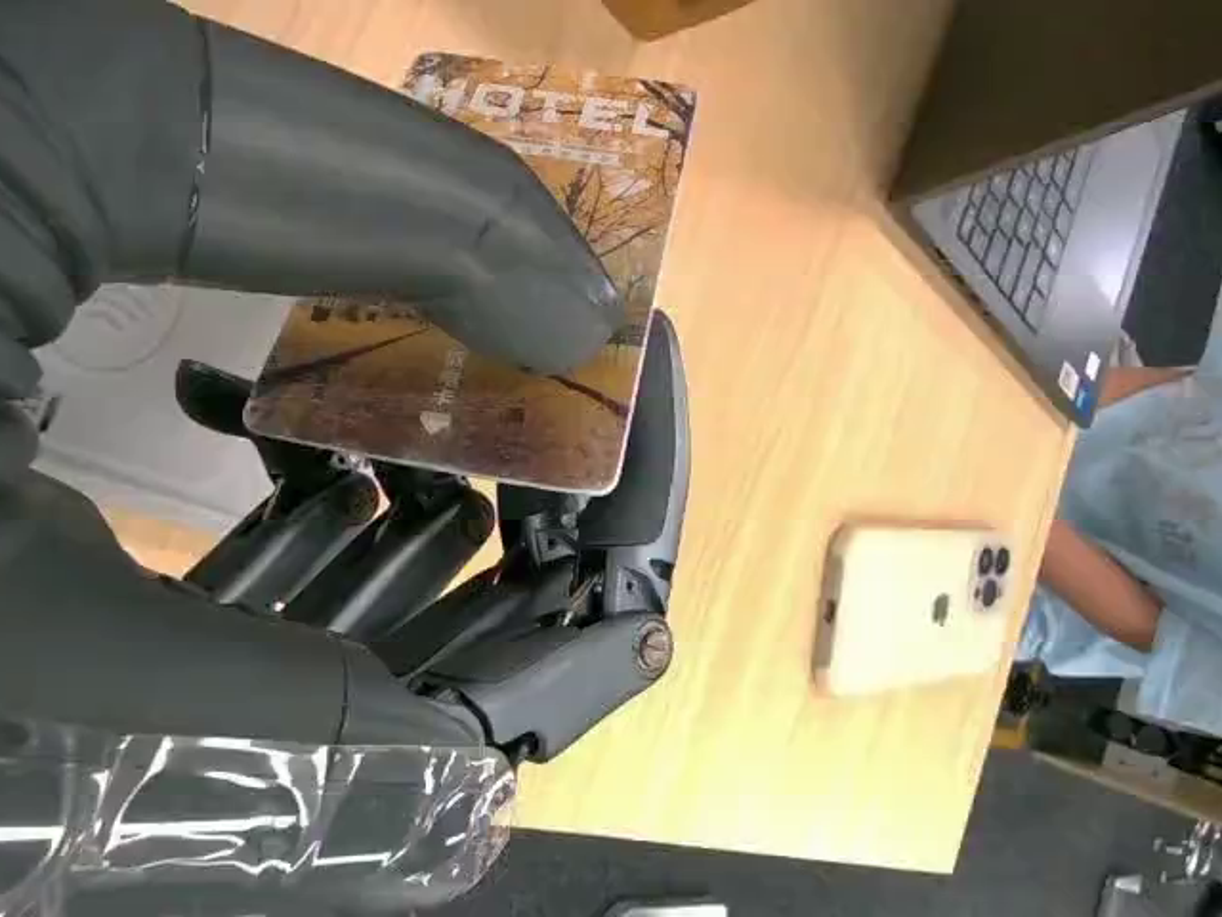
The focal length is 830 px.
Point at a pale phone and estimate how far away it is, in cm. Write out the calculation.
Pixel: (913, 621)
Edges: (913, 684), (918, 526)
Apparent span = √((918 − 913)² + (684 − 526)²) = 158 px
Actual span ≈ 8.1 cm
Distance from the camera = focal length × actual span / apparent span = 830 × 8.1 / 158 = 42.6 cm
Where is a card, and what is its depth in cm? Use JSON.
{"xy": [373, 390], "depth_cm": 12.2}
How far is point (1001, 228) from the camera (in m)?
0.41
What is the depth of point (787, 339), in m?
0.34
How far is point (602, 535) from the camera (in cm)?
12.9
